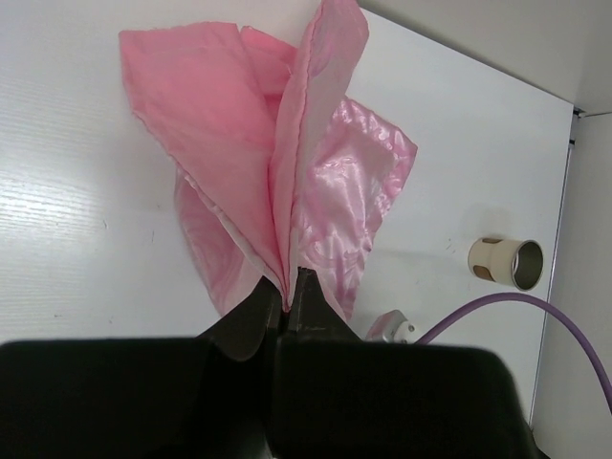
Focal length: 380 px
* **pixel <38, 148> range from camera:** 13.2 inches
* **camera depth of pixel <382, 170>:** 19.7 inches
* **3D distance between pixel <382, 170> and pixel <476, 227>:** 8.8 inches
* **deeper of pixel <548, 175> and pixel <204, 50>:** pixel <548, 175>
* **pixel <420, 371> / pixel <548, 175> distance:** 31.8 inches
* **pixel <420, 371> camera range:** 1.2 inches
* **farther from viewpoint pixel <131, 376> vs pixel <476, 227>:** pixel <476, 227>
